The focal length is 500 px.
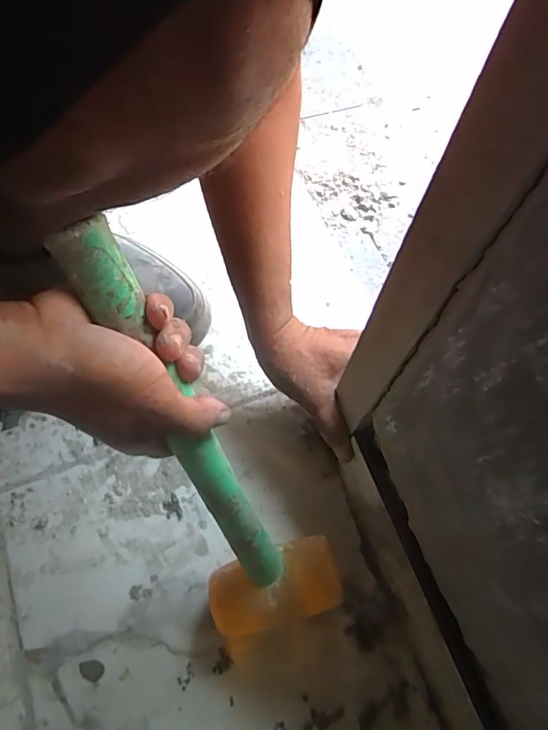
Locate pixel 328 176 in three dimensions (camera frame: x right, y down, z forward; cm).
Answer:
(7.5, -25.7, 67.9)

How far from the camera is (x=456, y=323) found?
206 mm

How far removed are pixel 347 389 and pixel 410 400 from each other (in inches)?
4.13

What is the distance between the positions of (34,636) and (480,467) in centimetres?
37.1

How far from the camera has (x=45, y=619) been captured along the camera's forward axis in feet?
1.307

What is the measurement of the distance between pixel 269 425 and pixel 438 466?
0.781 ft

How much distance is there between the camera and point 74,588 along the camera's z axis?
408 mm

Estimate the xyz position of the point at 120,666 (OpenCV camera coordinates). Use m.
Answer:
(-0.119, 0.235, 0.387)

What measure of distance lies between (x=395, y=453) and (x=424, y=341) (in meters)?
0.094

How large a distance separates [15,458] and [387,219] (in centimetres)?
51.4

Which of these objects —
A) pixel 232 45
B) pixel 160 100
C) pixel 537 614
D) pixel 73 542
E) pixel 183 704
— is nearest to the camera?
pixel 232 45

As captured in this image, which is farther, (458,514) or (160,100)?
(458,514)

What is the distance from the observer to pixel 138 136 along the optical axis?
0.684 ft

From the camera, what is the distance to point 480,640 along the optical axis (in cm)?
27.6

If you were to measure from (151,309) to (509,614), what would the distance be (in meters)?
0.232

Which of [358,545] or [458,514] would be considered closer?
[458,514]

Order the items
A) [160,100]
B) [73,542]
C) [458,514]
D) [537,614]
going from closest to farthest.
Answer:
1. [160,100]
2. [537,614]
3. [458,514]
4. [73,542]

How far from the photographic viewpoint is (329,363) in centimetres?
39.4

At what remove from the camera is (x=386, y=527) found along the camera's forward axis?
370mm

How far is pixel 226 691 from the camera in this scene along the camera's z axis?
15.12 inches

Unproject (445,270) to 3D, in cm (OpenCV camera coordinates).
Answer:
(7.0, -3.9, 20.3)

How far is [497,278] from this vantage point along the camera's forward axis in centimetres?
17.6

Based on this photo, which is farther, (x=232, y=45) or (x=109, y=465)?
(x=109, y=465)
